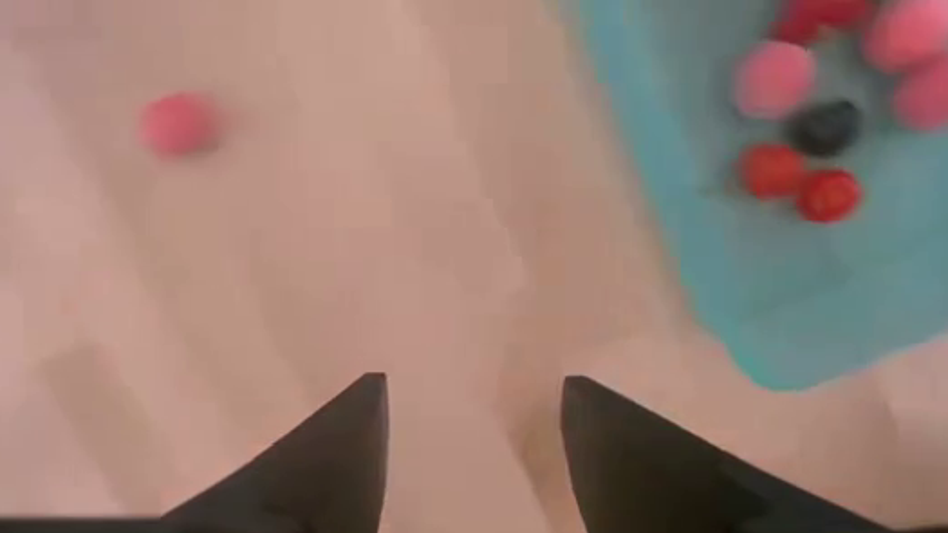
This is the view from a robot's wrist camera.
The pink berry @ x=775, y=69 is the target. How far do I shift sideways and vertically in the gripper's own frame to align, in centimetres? Go 14 centimetres to the right and 7 centimetres up.
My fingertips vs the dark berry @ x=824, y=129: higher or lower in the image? The fingertips are lower in the image.
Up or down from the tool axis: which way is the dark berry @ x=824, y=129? You'd move up.
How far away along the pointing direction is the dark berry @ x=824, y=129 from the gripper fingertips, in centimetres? Roughly 18 centimetres.
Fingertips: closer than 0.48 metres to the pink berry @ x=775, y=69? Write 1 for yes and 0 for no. 1
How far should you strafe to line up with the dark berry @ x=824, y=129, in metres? About 0.17 metres to the right.
